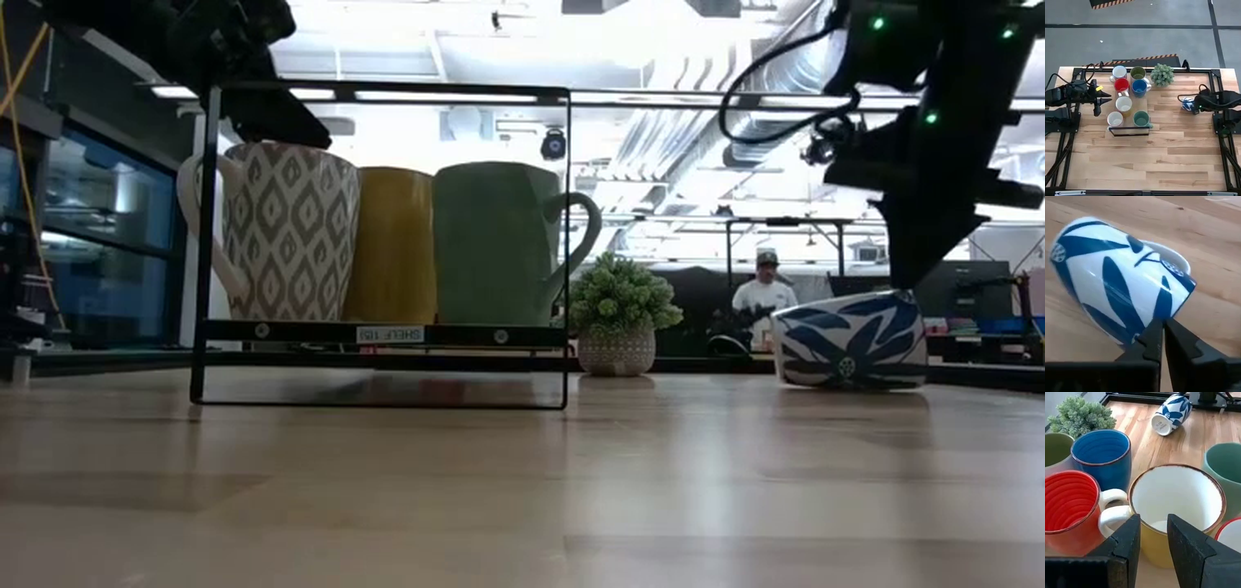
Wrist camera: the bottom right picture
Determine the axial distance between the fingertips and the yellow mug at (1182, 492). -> 3.9 inches forward.
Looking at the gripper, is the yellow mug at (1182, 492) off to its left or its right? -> Right, no doubt.
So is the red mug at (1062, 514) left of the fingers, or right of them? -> Left for the red mug at (1062, 514).
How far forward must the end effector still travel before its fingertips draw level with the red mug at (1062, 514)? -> 4.6 inches.
